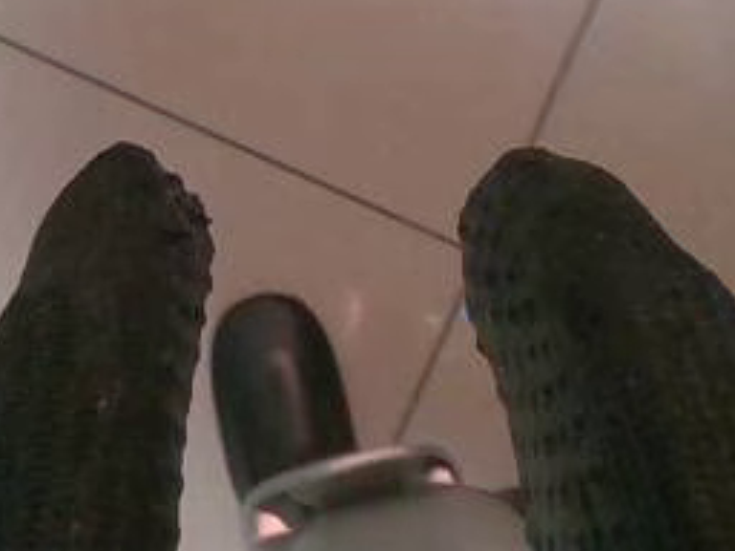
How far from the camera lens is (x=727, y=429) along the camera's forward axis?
0.07 m

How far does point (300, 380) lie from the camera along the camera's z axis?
62.1 centimetres

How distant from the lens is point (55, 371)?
0.230 ft

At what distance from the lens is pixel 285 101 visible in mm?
642

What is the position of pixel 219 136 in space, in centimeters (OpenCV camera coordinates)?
(-8.3, -7.9, 64.4)

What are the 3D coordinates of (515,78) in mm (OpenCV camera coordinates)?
(81, -110, 644)

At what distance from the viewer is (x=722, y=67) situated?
2.116ft

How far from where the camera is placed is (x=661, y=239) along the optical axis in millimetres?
86

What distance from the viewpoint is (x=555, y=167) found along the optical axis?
9.4cm

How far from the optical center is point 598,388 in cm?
7.5

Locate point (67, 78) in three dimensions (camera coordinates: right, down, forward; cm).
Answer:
(-17.1, -11.2, 64.0)

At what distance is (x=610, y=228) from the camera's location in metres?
0.09
